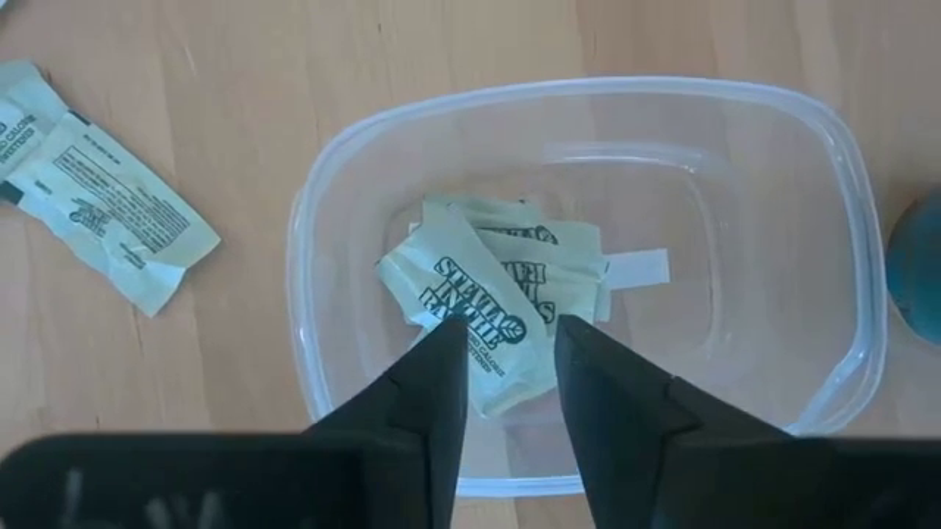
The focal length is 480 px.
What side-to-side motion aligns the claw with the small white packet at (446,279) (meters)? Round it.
About 0.02 m left, I think.

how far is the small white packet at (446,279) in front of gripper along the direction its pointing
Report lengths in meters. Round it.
Looks like 0.04 m.

